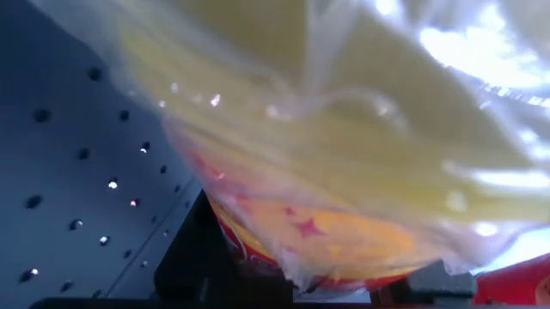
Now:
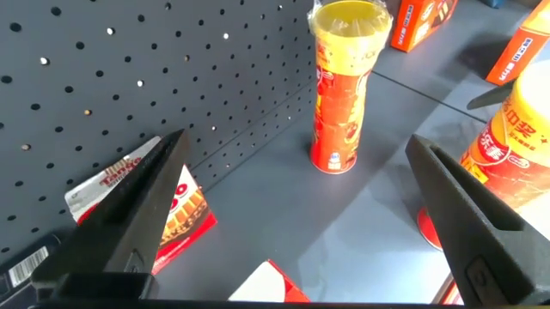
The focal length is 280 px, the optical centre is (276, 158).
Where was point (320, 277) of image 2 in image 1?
out of view
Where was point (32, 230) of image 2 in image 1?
out of view
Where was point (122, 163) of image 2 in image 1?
out of view
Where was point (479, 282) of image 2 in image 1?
on the gripper
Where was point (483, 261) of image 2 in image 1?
on the gripper
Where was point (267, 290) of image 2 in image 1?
out of view
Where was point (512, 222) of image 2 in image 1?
on the gripper
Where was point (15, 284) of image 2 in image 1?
out of view
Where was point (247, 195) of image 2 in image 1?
out of view
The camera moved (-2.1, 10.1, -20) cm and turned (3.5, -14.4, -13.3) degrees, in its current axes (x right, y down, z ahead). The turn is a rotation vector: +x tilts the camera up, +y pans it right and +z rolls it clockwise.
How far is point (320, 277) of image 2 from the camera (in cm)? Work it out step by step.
Match in image 1: out of view, so can't triangulate
Depth by eye: about 30.9 cm
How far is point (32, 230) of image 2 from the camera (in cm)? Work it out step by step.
Match in image 1: out of view, so can't triangulate
Depth by eye: about 25.3 cm
